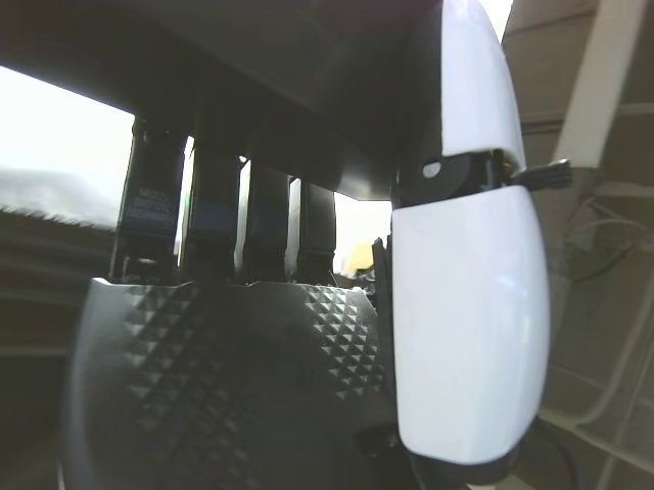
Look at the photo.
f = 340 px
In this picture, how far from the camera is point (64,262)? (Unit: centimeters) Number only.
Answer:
37
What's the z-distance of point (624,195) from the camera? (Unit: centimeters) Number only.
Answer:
187
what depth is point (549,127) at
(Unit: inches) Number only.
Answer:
72
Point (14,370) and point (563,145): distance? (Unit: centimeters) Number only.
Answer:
234
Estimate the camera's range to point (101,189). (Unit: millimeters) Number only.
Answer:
352
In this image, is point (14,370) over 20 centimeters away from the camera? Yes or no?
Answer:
Yes
